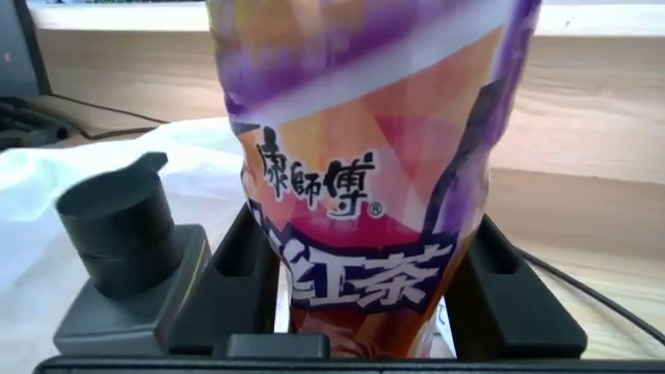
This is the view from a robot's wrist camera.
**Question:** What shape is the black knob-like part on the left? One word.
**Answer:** Cylindrical

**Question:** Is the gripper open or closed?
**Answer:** Partly open, around a bottle

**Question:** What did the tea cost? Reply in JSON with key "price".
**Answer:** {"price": "can't tell from the photo"}

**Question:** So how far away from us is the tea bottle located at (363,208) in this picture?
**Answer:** About 6.5 centimetres.

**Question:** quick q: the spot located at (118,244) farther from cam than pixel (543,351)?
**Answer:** Yes.

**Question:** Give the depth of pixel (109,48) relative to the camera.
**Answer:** About 42.5 centimetres.

